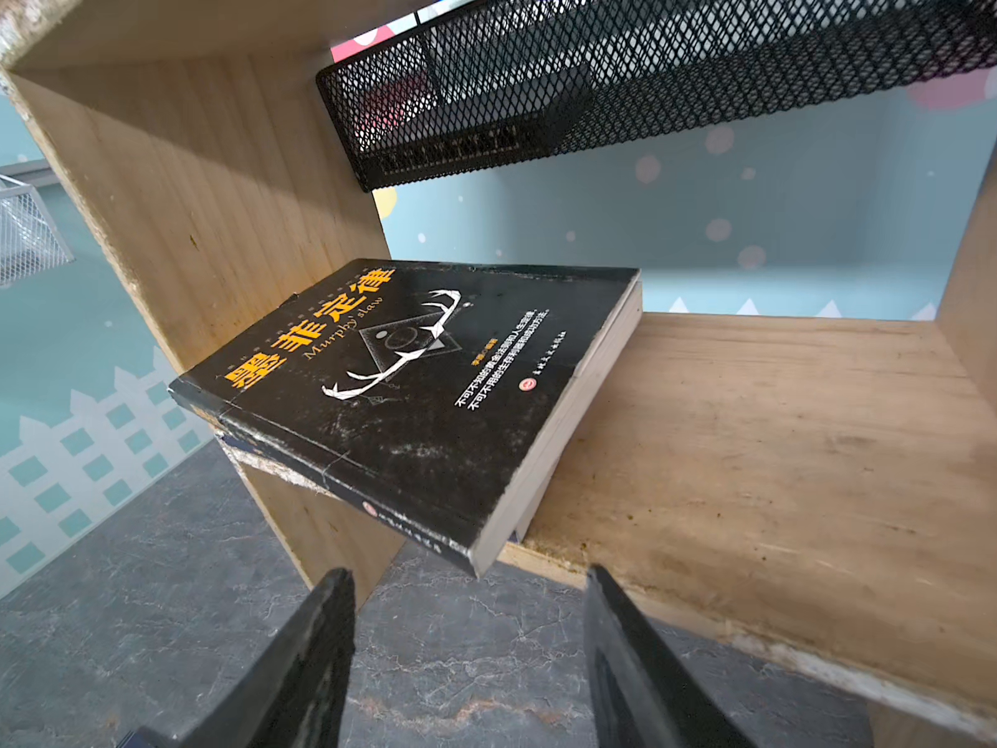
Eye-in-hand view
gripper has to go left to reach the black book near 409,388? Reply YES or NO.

YES

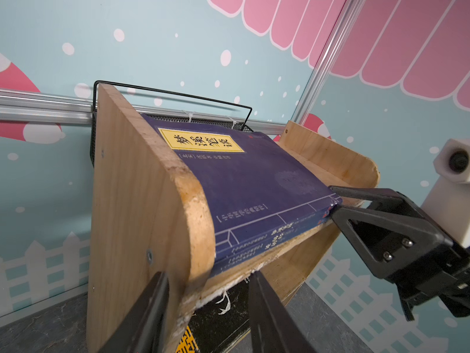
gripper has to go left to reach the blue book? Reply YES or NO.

NO

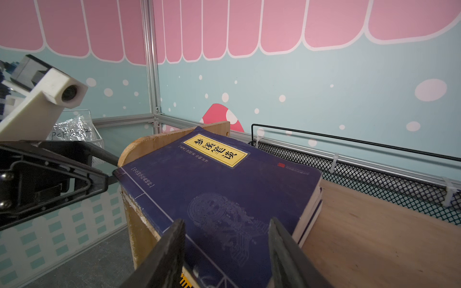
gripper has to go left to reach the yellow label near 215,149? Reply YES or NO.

YES

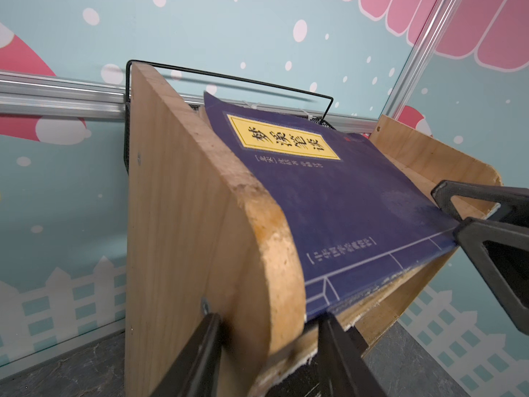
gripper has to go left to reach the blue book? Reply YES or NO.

NO

